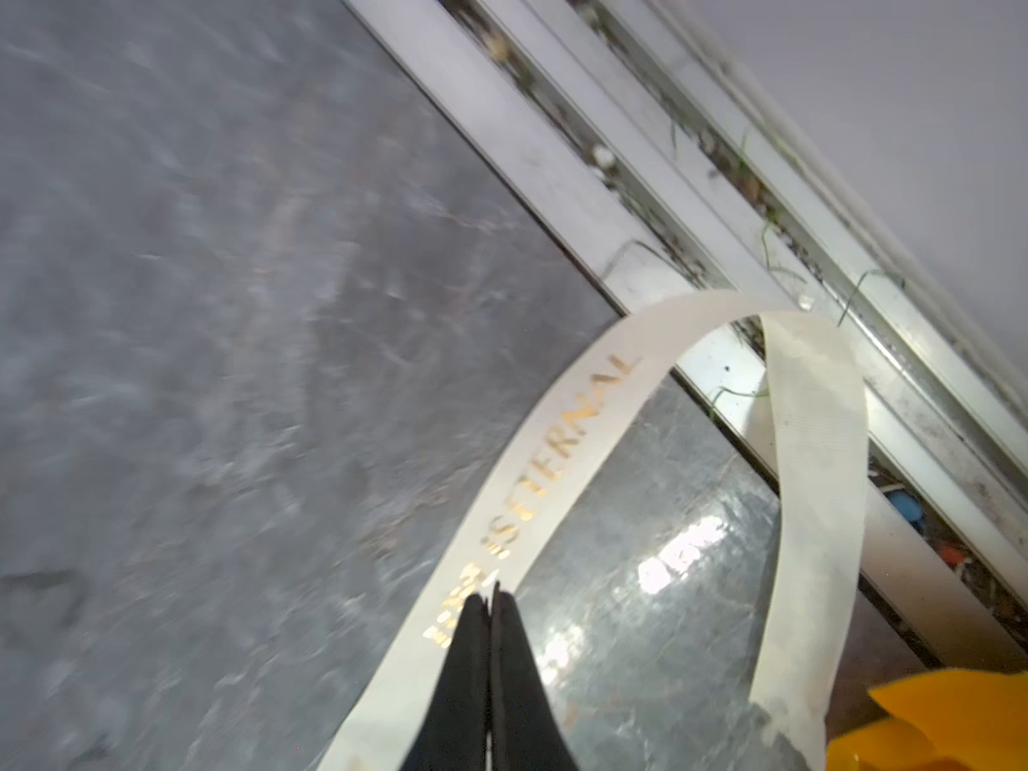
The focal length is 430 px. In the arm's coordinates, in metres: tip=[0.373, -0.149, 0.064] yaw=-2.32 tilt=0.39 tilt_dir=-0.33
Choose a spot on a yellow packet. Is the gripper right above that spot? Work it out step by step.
Yellow packet: pixel (964, 721)
Going straight down, the gripper lands at: (505, 521)
Offset right in the picture ≈ 0.113 m
Offset up in the picture ≈ -0.029 m
Picture right, in the arm's axes = (cos(yaw), sin(yaw)) = (cos(-2.32), sin(-2.32)) = (-0.681, -0.732)
Picture up, in the arm's axes = (-sin(yaw), cos(yaw)) = (0.732, -0.681)
Move = offset right * picture right + offset up * picture up = 0.113 * (-0.681, -0.732) + (-0.029) * (0.732, -0.681) = (-0.098, -0.063) m
New position = tip + move = (0.373, -0.149) + (-0.098, -0.063) = (0.275, -0.212) m
Distance to move = sqrt((-0.098)^2 + (-0.063)^2) = 0.117 m
Lined up (within 0.02 m)? 0.117 >= 0.02, so no
